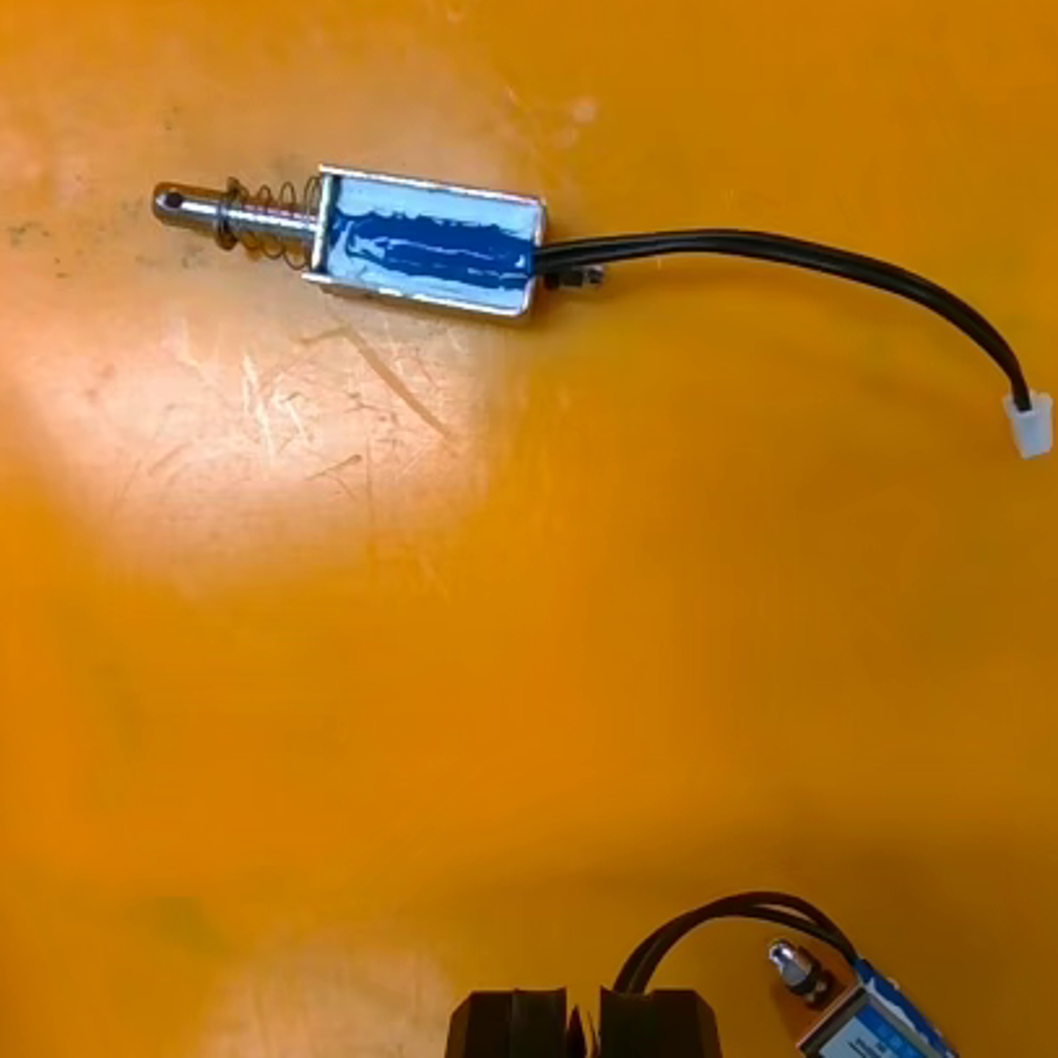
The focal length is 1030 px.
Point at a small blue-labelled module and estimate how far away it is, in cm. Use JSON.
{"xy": [365, 232], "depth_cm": 13.3}
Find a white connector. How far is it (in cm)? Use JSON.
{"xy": [1035, 427], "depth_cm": 14.2}
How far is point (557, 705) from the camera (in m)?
0.153
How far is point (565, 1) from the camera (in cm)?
14.1
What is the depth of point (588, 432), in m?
0.149
